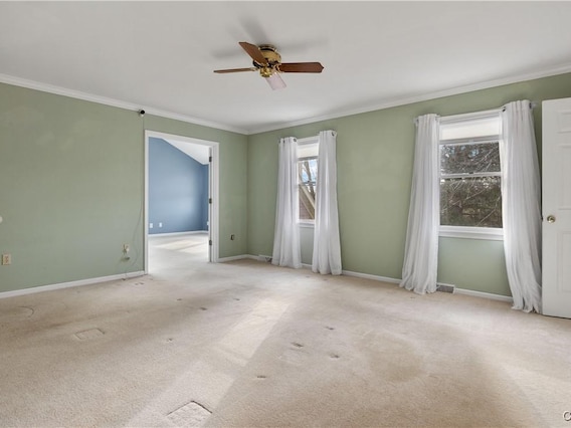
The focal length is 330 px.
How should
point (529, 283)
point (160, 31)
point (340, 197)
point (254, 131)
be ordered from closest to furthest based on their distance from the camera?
1. point (160, 31)
2. point (529, 283)
3. point (340, 197)
4. point (254, 131)

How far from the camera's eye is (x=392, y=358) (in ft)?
7.89

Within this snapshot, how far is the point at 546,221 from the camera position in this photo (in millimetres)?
3368

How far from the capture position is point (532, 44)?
2.99m

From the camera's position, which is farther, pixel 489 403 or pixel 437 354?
pixel 437 354

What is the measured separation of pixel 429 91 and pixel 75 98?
453 centimetres

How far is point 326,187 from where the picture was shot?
5231 millimetres

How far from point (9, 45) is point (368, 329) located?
162 inches

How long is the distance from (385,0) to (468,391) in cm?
261

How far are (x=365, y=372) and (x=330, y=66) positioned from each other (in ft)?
9.44

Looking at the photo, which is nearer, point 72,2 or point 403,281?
point 72,2

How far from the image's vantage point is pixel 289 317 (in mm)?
3221

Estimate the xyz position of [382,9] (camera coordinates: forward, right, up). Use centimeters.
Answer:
(246, 71, 150)

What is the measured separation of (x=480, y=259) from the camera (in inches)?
157

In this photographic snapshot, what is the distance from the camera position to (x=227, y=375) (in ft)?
7.03

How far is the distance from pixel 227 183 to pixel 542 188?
473 cm

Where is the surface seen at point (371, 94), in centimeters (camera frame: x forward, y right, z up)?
(439, 113, 156)

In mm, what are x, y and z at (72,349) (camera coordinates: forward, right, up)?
(2508, -1611, -1025)

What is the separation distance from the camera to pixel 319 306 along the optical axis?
3.57 meters

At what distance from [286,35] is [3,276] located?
404cm

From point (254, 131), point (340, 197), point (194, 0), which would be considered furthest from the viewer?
point (254, 131)

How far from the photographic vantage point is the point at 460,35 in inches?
112

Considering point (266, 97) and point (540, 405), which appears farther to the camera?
point (266, 97)
